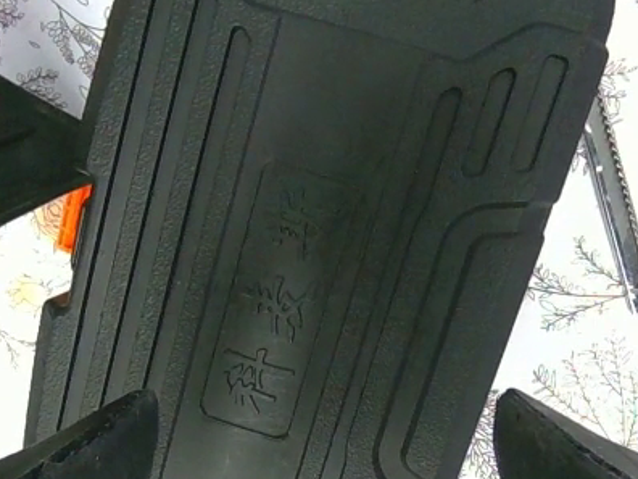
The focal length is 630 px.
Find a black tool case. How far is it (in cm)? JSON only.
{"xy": [332, 121], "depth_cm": 17.2}
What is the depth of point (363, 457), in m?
0.184
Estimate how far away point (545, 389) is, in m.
0.251
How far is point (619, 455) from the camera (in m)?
0.100
